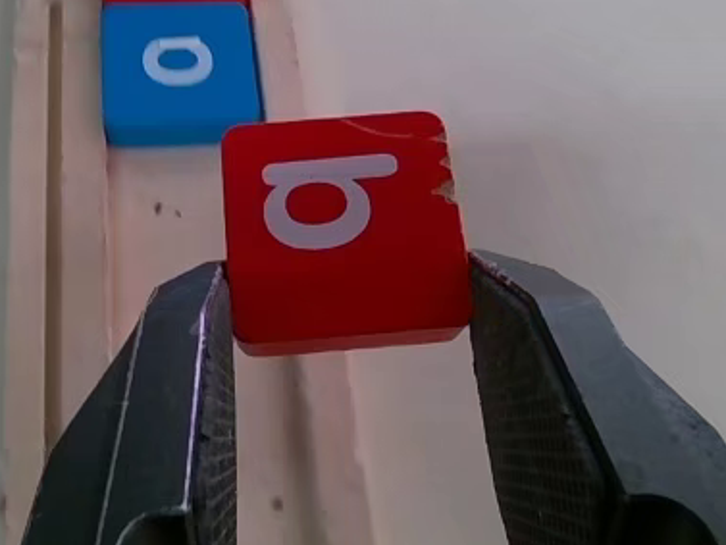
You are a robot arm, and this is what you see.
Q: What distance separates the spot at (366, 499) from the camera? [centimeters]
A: About 13.7 centimeters
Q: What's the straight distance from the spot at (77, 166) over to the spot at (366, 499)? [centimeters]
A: About 8.4 centimeters
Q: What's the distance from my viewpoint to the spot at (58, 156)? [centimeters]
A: About 14.7 centimeters
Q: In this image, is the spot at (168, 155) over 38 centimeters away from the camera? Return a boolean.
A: False
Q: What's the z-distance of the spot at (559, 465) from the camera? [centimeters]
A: About 7.0 centimeters
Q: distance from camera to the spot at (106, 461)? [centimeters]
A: About 6.2 centimeters
